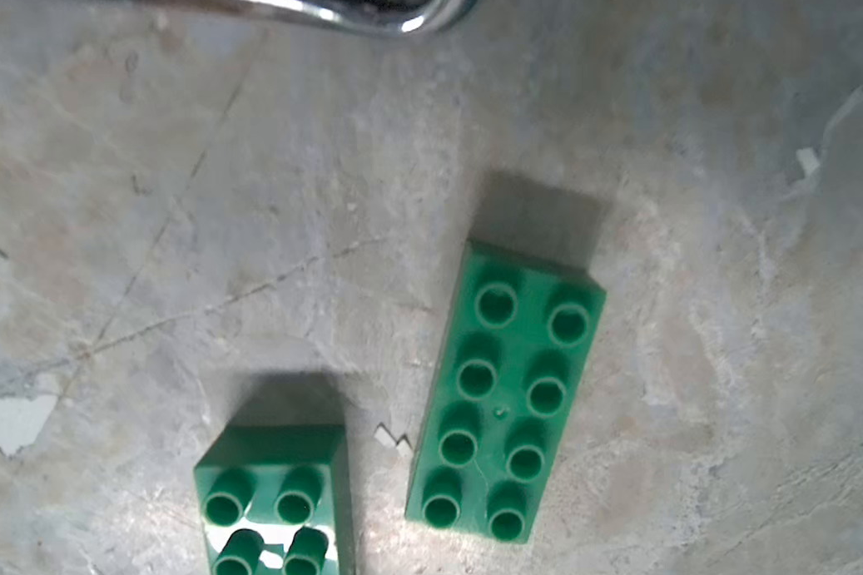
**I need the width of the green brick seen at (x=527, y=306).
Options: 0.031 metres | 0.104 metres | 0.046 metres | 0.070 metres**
0.031 metres

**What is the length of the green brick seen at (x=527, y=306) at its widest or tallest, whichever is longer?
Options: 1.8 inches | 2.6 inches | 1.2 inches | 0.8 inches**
2.6 inches

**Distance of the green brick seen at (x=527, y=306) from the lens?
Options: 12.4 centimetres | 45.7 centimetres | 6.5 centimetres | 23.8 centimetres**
12.4 centimetres

